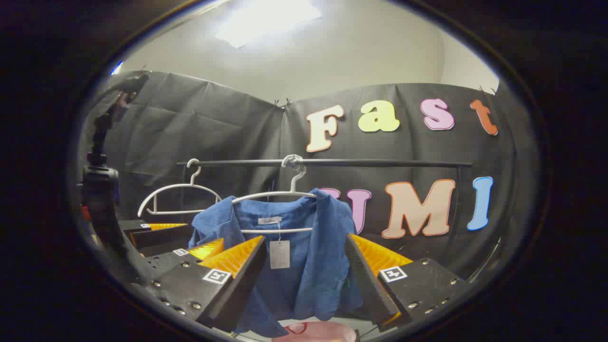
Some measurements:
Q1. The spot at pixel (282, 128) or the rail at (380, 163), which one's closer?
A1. The rail at (380, 163).

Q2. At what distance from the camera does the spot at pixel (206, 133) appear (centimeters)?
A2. 68.8 cm.

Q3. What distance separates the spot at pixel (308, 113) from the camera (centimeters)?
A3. 101.9 cm.

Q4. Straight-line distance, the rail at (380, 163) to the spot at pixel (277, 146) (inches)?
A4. 34.6 in.

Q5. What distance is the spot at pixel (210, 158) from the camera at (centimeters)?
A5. 69.3 cm.

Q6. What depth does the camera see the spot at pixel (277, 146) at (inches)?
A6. 42.3 in.

